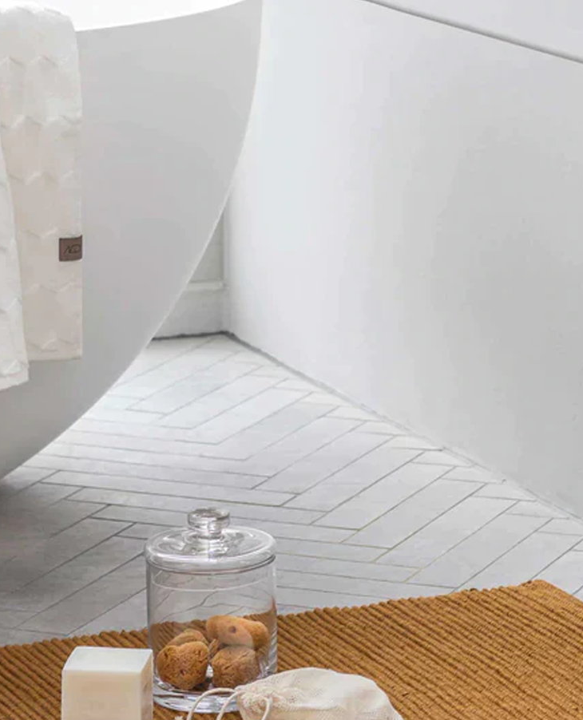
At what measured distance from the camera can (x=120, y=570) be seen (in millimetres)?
4661

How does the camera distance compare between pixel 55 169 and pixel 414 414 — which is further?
pixel 414 414

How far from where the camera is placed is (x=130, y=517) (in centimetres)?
503

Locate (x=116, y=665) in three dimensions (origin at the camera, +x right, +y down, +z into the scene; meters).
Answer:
(-0.21, 0.37, 3.65)

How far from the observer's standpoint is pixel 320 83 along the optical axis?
6078 mm

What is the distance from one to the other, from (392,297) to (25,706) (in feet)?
6.84

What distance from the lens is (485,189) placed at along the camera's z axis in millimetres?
5280

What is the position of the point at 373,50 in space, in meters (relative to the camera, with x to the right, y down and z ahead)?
(0.16, -0.59, 5.74)

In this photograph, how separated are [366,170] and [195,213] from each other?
3.58 ft

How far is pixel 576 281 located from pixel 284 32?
153cm

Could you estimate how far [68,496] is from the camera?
204 inches

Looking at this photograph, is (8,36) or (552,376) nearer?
(8,36)

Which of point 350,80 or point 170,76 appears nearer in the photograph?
point 170,76

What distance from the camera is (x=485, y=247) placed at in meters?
5.31

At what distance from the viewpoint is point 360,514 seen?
5077 mm

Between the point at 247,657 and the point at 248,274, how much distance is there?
293cm

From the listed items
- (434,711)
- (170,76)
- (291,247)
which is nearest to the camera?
(434,711)

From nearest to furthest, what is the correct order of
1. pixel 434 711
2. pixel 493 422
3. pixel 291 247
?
pixel 434 711
pixel 493 422
pixel 291 247

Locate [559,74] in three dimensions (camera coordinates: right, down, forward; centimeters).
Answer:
(43, -46, 488)

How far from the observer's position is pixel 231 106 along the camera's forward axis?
4.81 meters

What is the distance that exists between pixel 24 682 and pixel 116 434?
5.70ft

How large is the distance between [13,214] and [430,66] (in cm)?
144

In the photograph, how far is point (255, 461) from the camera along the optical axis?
5472mm
